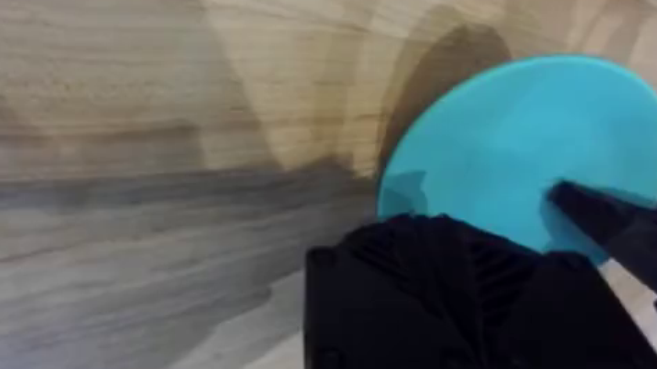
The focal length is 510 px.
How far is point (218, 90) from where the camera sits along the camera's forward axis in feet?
0.446

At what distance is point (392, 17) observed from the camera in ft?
0.565

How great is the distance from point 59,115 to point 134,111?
0.057 feet

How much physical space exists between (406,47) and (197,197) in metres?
0.092

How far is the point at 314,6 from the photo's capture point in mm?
149

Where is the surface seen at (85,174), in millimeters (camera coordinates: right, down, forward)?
(-59, -3, 118)

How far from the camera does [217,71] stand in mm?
134

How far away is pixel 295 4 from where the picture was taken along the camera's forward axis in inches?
5.66

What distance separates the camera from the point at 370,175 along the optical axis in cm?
18.0

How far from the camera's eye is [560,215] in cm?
21.2

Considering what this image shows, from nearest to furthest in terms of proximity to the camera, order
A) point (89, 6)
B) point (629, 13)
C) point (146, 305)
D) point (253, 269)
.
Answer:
point (89, 6)
point (146, 305)
point (253, 269)
point (629, 13)

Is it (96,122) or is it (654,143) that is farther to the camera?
(654,143)

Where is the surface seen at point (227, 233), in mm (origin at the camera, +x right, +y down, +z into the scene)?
(-31, 15, 155)

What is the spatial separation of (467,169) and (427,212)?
0.072 feet

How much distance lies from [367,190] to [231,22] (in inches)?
3.00

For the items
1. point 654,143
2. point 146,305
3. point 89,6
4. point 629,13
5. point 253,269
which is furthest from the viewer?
point 629,13

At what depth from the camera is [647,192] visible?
21.5cm

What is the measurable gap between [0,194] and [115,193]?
26 millimetres

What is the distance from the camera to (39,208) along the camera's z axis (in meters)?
0.113

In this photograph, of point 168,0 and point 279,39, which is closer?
point 168,0

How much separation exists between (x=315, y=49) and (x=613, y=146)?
0.411 feet

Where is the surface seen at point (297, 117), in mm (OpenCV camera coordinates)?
(-10, -21, 158)

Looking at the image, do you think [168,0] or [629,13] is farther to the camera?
[629,13]
